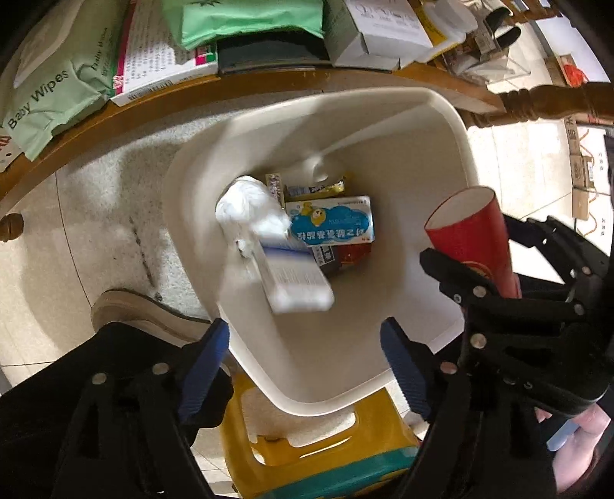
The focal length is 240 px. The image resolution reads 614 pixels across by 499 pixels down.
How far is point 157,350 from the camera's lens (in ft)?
0.699

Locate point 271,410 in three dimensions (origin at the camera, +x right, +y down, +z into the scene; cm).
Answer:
(-7.1, 32.7, 43.2)

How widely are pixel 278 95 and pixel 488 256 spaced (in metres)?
0.331

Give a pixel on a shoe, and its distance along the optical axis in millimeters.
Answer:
(142, 315), 275 millimeters

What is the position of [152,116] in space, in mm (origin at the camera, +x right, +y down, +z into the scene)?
(-131, -124, 145)

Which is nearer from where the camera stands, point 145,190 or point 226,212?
point 226,212

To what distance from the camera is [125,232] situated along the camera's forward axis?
0.929ft

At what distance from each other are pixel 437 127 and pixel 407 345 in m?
0.172

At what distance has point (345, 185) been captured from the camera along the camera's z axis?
12.92 inches

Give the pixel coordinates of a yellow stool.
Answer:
[319,449]

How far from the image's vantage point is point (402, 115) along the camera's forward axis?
5.93 inches

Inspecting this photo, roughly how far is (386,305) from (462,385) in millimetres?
211

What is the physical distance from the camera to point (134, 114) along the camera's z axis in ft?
0.417

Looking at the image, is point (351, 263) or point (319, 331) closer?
point (319, 331)

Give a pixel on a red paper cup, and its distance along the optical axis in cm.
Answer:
(476, 238), 9.8 cm

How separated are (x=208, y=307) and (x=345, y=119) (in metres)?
0.153

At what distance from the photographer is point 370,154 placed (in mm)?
256

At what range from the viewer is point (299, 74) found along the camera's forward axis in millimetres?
147

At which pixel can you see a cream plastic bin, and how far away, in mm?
(415, 161), 200 mm

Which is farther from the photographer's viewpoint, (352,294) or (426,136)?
(352,294)

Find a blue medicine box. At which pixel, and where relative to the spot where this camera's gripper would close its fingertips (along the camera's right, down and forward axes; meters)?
(332,225), offset (0.036, -0.077, 0.161)

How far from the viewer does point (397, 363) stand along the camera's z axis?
8.8 centimetres
